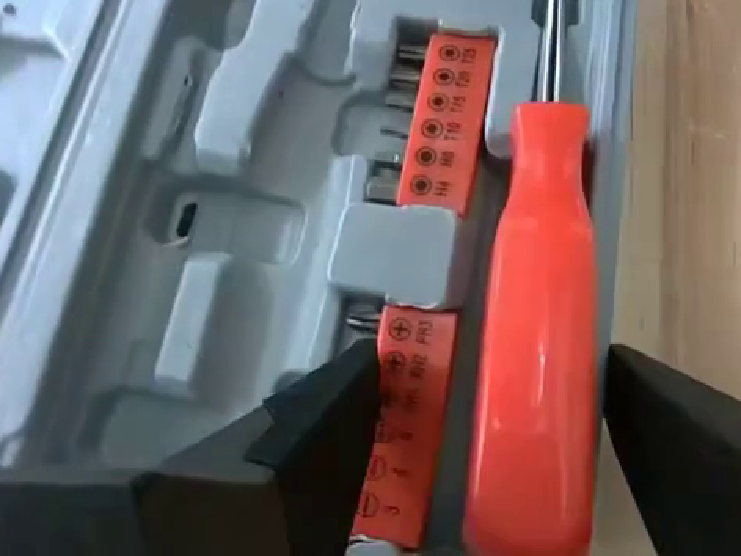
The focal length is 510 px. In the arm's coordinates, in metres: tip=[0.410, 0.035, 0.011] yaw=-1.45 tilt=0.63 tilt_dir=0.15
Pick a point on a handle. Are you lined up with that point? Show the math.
Handle: pixel (540, 307)
Spot straight below the gripper: (489, 367)
Offset right in the picture ~ 0.007 m
Offset up in the picture ~ 0.007 m
Picture right, in the arm's axes = (cos(yaw), sin(yaw)) = (cos(-1.45), sin(-1.45)) = (0.121, -0.993)
Picture up, in the arm's axes = (-sin(yaw), cos(yaw)) = (0.993, 0.121)
Move = offset right * picture right + offset up * picture up = 0.007 * (0.121, -0.993) + 0.007 * (0.993, 0.121) = (0.008, -0.006) m
Goal = tip + move = (0.410, 0.035) + (0.008, -0.006) = (0.418, 0.029) m
Distance to move = sqrt(0.008**2 + (-0.006)**2) = 0.010 m
Lined up (within 0.02 m)? 0.010 < 0.02, so yes
